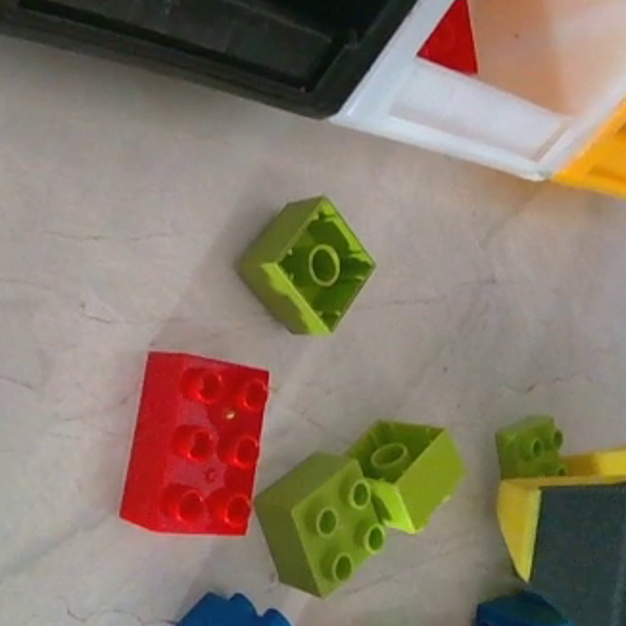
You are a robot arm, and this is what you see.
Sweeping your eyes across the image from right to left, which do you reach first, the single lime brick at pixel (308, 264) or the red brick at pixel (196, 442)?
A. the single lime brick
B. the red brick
A.
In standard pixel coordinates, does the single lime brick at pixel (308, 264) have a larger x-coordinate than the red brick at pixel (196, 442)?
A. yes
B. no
A.
